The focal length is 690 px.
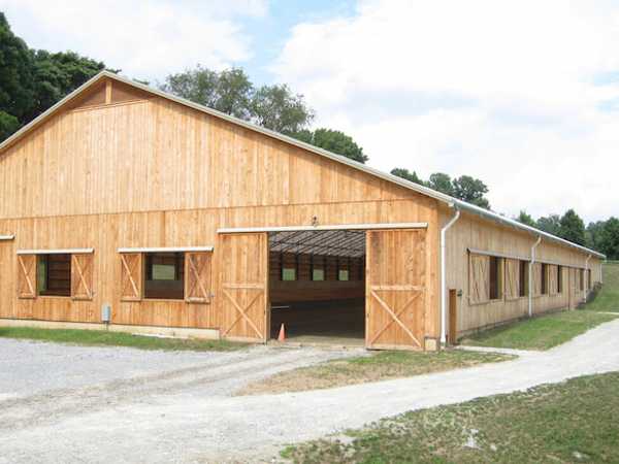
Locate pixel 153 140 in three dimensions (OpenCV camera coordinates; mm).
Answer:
(-4466, -2609, 19797)

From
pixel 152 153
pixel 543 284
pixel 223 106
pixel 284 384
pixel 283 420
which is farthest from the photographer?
pixel 223 106

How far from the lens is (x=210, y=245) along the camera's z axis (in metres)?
18.6

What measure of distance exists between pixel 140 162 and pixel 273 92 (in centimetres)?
4439

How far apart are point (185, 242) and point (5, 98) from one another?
79.6 feet

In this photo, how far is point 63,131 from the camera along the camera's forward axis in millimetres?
21406

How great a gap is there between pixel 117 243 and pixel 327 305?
17.2 metres

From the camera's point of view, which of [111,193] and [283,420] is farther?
[111,193]

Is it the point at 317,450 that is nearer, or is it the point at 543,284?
the point at 317,450

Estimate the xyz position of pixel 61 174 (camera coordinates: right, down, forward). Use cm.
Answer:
(-763, -176, 2130)

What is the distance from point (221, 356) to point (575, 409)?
841 cm

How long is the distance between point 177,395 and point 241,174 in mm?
8443

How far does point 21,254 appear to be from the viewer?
21766 mm

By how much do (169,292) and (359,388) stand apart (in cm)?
1632

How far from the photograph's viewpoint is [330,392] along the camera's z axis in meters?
11.0

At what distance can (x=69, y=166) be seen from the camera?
21.2 meters

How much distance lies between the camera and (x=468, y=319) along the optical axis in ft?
58.7

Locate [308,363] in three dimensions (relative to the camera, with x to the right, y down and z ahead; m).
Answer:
(-0.01, 2.74, 14.45)

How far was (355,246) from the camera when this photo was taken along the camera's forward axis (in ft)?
108

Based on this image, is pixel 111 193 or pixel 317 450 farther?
pixel 111 193

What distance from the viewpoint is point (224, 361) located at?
49.1ft

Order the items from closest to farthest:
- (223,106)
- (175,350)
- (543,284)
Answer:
(175,350) < (543,284) < (223,106)

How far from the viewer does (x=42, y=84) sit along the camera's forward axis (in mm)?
42031
